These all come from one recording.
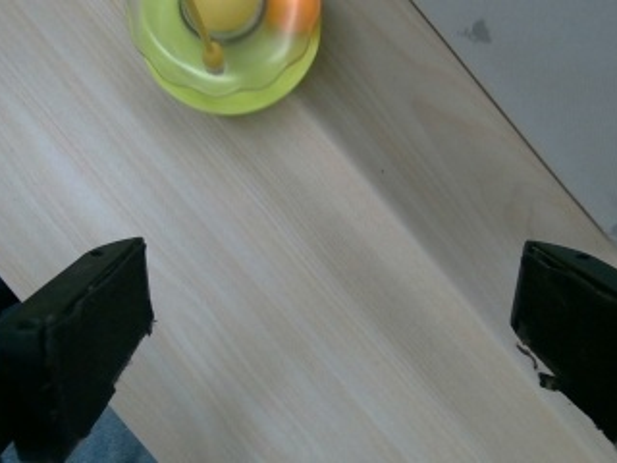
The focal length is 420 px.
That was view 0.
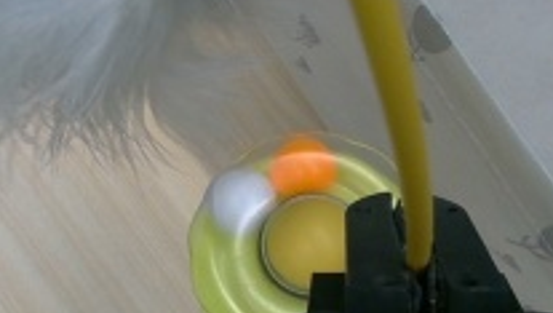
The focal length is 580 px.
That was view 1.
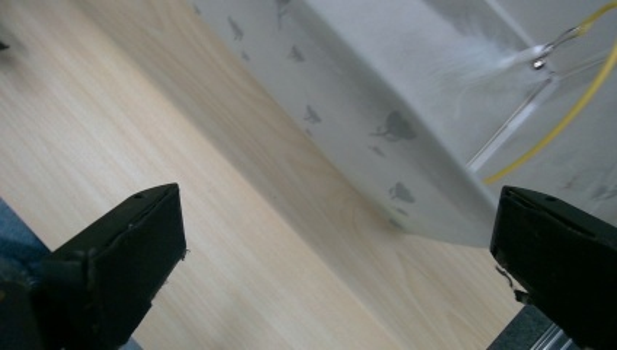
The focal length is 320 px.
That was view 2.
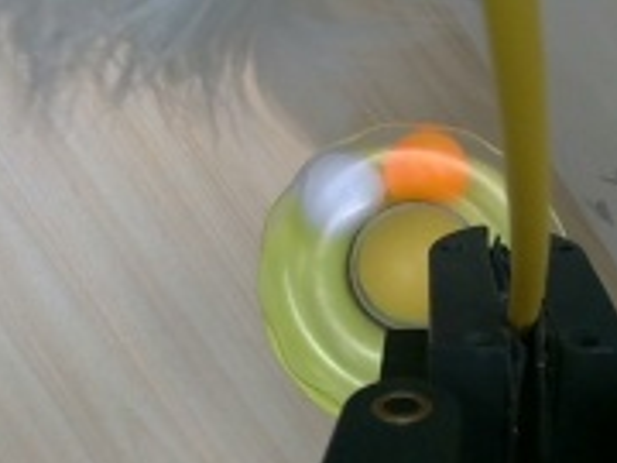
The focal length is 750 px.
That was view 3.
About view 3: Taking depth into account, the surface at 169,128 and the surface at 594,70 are 181 millimetres apart.
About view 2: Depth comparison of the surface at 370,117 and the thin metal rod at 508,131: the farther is the thin metal rod at 508,131.
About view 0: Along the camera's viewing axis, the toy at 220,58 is 183 millimetres out.
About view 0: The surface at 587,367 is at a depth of 76 millimetres.
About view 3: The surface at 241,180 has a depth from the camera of 328 millimetres.
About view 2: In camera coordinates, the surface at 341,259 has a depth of 343 millimetres.
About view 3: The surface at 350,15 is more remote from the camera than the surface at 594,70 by 102 millimetres.
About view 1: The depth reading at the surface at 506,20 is 419 millimetres.
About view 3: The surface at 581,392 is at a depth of 75 millimetres.
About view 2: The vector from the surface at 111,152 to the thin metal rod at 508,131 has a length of 440 millimetres.
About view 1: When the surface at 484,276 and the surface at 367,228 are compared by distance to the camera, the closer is the surface at 484,276.
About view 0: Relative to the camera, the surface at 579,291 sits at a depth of 77 millimetres.
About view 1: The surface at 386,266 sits 85 millimetres from the camera.
